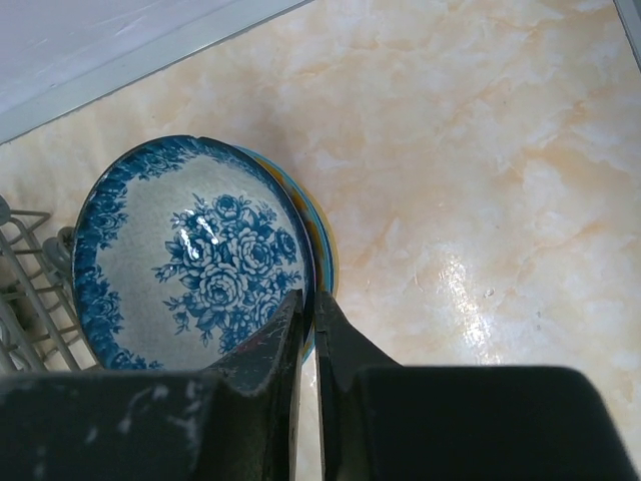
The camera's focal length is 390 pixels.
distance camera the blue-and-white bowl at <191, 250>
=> 20.7 cm
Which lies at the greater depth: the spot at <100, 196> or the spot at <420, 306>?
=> The spot at <420, 306>
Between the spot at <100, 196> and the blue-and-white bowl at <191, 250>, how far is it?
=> 5.1 cm
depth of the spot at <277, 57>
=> 26.8 cm
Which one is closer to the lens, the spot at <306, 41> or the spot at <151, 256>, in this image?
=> The spot at <151, 256>
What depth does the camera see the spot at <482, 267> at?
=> 25.5 cm
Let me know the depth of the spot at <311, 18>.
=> 26.4 cm
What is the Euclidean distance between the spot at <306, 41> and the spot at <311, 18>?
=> 1.6 cm
